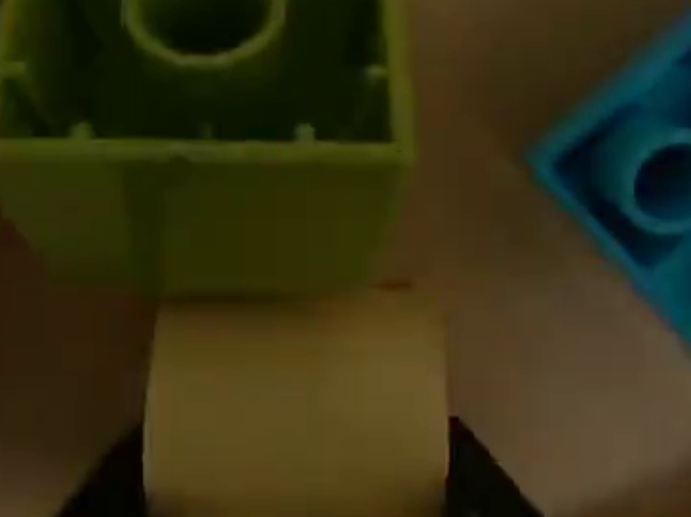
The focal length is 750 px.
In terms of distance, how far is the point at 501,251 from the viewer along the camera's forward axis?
0.296ft

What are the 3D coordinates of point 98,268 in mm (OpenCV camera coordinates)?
(-22, 1, 65)

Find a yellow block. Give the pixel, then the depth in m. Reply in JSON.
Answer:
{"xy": [296, 398], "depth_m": 0.075}

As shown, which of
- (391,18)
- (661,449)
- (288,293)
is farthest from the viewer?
(661,449)

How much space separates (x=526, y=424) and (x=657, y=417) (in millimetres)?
17

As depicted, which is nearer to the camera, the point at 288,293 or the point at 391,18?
the point at 391,18

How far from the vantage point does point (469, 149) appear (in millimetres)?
85

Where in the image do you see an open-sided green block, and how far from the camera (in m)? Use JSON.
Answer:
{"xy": [191, 191], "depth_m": 0.053}

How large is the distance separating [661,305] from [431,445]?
0.026 m

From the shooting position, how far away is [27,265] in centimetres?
8.6

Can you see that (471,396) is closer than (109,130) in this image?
No

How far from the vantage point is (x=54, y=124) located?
58 mm

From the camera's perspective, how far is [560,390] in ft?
0.321

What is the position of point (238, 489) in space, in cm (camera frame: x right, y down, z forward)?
(-1.0, 2.2, 7.4)

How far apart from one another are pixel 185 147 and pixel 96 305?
45 millimetres

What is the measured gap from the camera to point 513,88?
0.083m

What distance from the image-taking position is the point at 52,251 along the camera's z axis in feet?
0.204

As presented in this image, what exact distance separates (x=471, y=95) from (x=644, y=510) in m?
0.062

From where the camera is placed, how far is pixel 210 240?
61 millimetres
